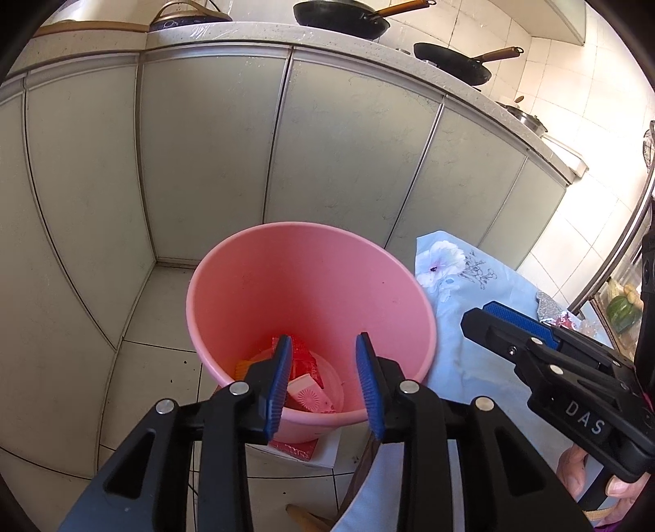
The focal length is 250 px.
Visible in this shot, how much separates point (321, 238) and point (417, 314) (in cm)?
14.0

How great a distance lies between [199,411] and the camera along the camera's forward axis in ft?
0.224

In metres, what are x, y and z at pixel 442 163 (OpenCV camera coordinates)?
(0.334, -0.324, 0.612)

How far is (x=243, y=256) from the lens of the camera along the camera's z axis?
0.261 metres

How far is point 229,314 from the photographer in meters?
0.262

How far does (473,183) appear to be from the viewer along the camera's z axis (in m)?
0.657

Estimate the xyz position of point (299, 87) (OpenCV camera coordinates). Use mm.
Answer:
(-59, -429, 449)

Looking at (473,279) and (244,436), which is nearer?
(244,436)

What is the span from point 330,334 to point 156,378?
503 millimetres

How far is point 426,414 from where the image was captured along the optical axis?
6.3 centimetres

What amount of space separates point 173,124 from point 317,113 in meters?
0.358

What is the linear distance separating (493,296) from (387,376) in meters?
0.286

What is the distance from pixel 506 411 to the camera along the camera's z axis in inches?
6.76

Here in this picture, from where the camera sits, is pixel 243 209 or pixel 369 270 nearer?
pixel 369 270

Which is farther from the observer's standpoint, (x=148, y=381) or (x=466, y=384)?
(x=148, y=381)

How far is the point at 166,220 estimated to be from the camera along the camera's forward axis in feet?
2.097

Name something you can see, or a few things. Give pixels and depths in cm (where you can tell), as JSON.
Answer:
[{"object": "worktop", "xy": [229, 35]}, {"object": "tiled floor", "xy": [160, 310], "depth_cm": 64.8}]

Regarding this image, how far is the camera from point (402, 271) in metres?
0.267
